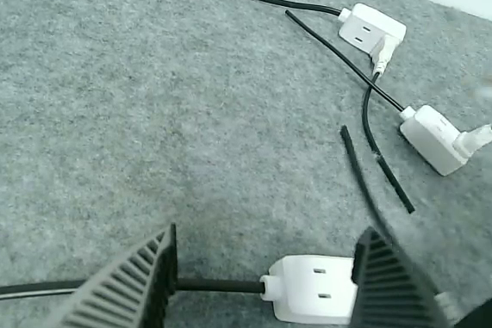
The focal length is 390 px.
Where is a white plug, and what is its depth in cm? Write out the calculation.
Position in the image: (310, 288)
Edges: (306, 323), (309, 255)
Span in pixels = √((309 − 306)² + (323 − 255)²) = 68 px
True span ≈ 3.2 cm
Depth = focal length × true span ÷ span in pixels = 390 × 3.2 ÷ 68 = 18.4 cm
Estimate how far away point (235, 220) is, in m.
0.219
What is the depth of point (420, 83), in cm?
36.6
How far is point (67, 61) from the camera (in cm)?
24.4
